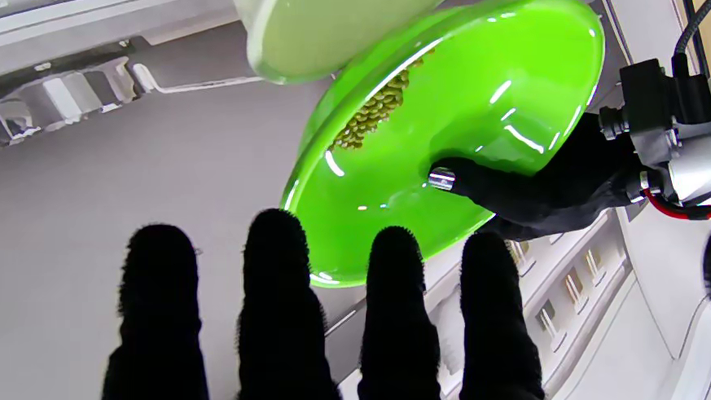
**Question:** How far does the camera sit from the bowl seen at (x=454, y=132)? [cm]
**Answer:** 25.7 cm

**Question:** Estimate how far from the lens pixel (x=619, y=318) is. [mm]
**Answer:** 783 mm

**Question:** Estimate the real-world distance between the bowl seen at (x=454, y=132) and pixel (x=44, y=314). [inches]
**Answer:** 14.1 in

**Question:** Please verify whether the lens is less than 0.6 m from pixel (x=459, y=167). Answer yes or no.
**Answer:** yes

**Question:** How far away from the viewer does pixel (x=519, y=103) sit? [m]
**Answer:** 0.241 m

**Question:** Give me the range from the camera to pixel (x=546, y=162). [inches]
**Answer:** 10.1 in

